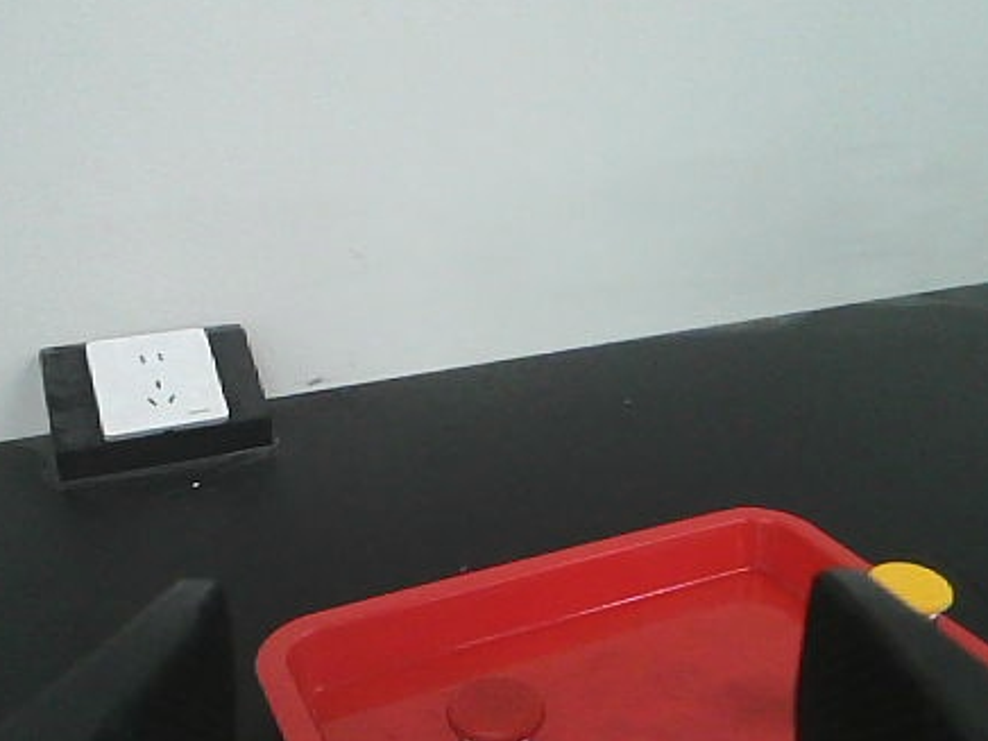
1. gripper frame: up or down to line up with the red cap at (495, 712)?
Down.
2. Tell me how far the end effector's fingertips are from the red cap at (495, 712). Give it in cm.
About 33.0 cm.
